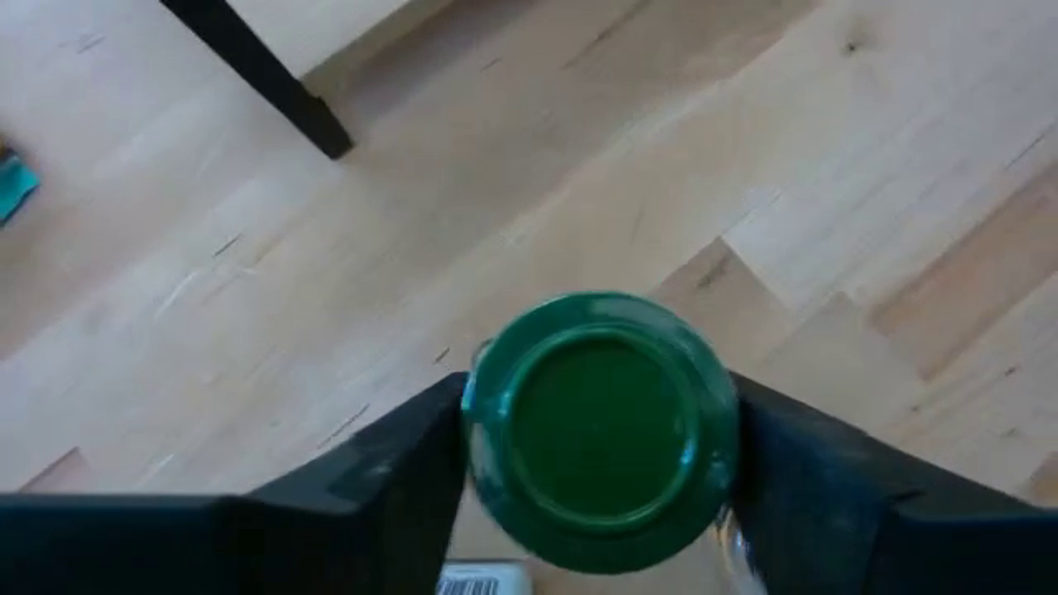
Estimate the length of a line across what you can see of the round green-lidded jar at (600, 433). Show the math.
True size ~ 4.2 cm
Edges: (467, 433), (736, 433)
Size in the image = 736 - 467 = 269 px
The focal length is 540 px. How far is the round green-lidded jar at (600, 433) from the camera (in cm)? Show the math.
Distance from the camera = focal length * true size / size in the image = 540 * 4.2 / 269 = 8.4 cm
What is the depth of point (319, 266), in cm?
19.8
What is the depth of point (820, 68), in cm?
20.4
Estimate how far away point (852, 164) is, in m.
0.199
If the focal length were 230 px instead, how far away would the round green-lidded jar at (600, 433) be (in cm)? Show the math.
Distance from the camera = focal length * true size / size in the image = 230 * 4.2 / 269 = 3.6 cm
